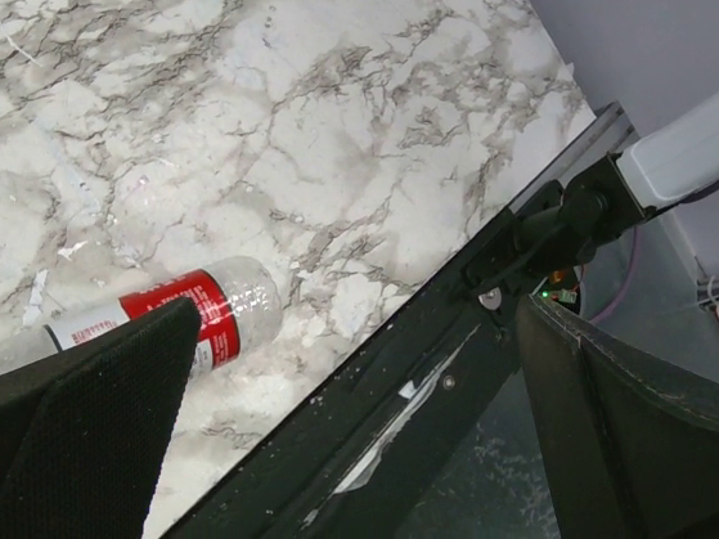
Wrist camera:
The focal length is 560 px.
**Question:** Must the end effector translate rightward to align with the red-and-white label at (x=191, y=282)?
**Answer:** No

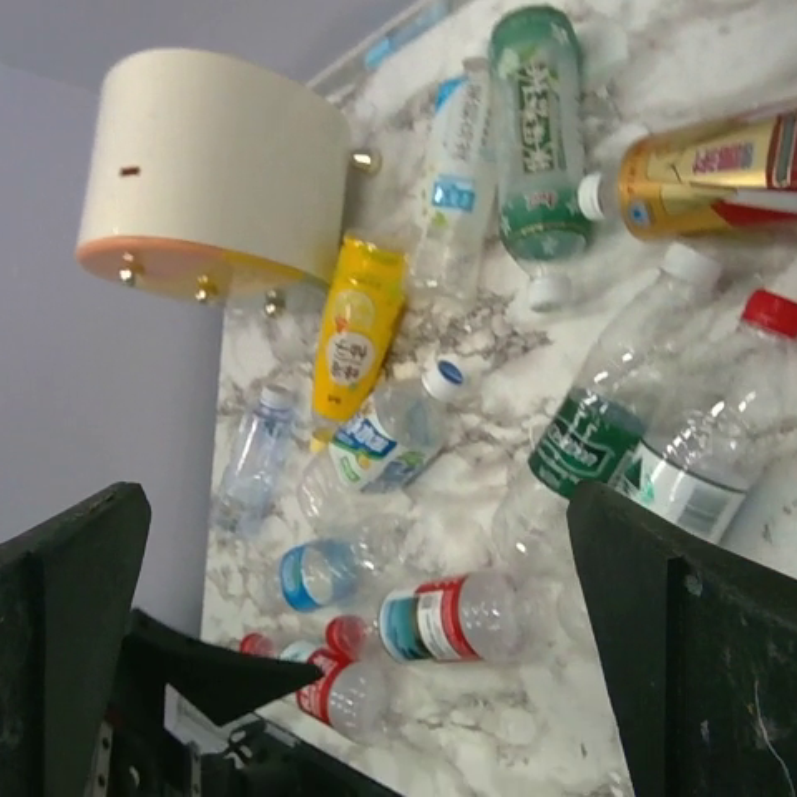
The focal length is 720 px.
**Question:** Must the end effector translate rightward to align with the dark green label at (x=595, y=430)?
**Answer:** Yes

